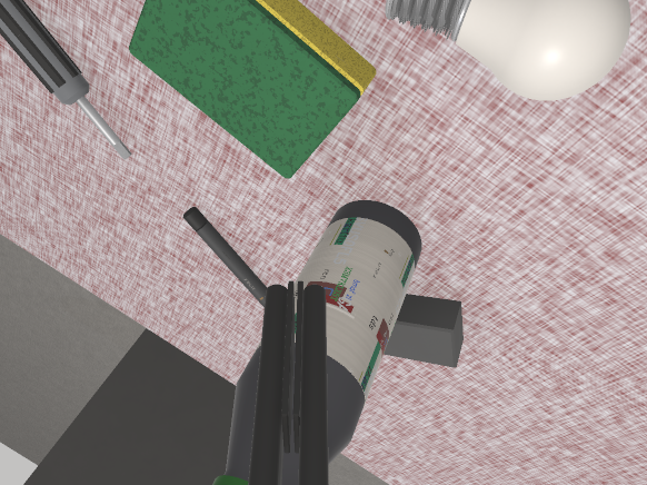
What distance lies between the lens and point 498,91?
0.218 metres

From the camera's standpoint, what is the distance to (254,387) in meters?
0.206

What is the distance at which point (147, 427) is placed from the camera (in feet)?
5.031

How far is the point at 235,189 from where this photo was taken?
1.023ft

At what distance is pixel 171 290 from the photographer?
0.411 metres

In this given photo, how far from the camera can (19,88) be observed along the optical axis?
324mm

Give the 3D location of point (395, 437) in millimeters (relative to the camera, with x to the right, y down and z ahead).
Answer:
(57, 154, 429)

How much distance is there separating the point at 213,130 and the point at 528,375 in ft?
0.754

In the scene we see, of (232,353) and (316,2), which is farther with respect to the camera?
(232,353)

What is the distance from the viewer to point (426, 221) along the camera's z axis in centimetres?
27.5

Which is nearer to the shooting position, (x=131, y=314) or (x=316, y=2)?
(x=316, y=2)

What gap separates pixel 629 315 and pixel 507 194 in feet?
0.293

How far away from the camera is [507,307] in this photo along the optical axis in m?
0.293

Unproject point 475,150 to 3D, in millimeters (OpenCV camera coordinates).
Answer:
(67, -40, 239)

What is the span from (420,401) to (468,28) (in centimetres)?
27.7

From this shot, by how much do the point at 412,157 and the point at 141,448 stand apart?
1493 mm
